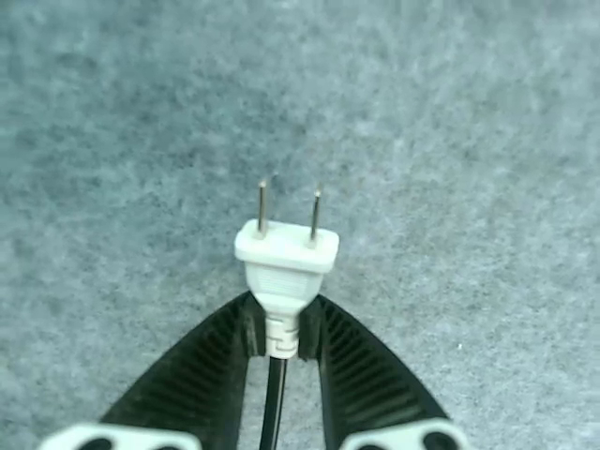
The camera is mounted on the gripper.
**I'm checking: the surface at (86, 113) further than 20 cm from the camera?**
no

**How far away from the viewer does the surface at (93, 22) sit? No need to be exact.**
~12 cm

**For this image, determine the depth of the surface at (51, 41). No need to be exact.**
~12 cm

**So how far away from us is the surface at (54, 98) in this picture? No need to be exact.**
~12 cm

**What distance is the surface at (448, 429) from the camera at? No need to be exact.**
~8 cm

